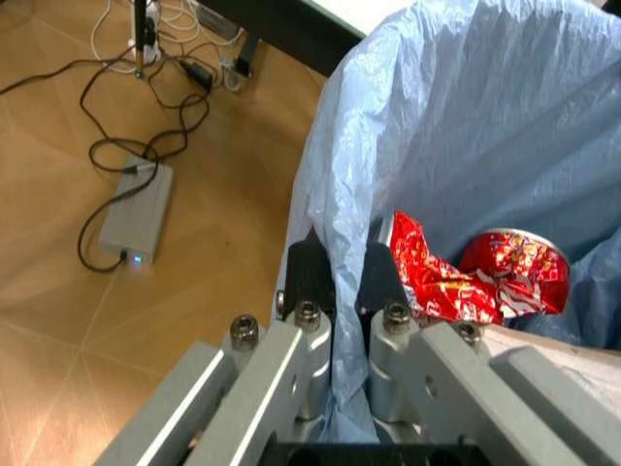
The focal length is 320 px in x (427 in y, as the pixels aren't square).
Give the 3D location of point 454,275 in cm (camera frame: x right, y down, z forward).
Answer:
(8.0, 1.6, 17.1)

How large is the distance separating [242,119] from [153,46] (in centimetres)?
37.2

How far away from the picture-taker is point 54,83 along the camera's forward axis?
102.2 centimetres

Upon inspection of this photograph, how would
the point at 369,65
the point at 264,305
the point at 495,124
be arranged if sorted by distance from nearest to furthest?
the point at 369,65 < the point at 495,124 < the point at 264,305

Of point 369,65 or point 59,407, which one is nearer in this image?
point 369,65

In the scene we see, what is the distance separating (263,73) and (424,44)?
1466mm

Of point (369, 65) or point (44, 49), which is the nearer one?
point (369, 65)

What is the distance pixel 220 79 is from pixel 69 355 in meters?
0.954

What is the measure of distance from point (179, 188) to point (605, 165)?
105.4 centimetres

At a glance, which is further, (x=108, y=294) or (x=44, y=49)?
(x=44, y=49)

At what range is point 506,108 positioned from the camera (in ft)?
0.507

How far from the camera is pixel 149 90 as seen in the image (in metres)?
1.165

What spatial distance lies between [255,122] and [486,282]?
1.240m

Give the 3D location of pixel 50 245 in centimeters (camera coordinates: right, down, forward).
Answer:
(-67.5, 1.6, 81.6)

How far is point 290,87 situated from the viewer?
1512mm

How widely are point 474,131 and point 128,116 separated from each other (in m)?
1.190

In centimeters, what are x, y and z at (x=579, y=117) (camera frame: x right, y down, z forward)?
(13.3, -4.4, 15.3)

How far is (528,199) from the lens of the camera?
0.176 meters

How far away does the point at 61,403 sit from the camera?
69.1 centimetres

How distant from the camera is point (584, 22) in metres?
0.134

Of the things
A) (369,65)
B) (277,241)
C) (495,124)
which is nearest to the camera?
(369,65)

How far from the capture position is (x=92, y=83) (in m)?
1.081

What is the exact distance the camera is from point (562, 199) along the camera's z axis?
17.1cm
